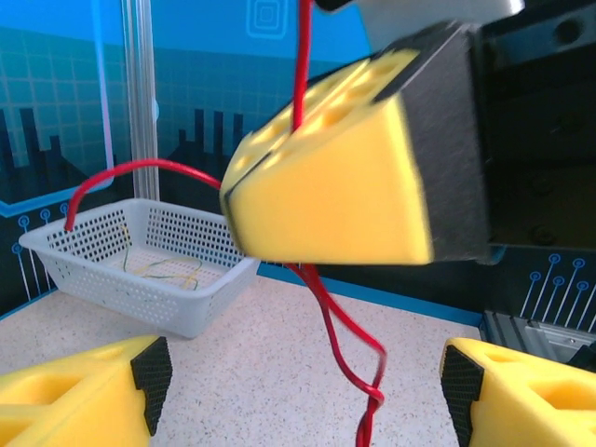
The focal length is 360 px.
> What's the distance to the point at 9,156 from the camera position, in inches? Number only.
20.8
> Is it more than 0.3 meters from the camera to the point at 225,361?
Yes
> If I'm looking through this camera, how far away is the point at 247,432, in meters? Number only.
0.397
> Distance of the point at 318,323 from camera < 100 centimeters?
Yes
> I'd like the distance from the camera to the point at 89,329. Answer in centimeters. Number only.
53.0
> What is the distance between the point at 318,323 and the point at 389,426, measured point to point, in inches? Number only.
7.9
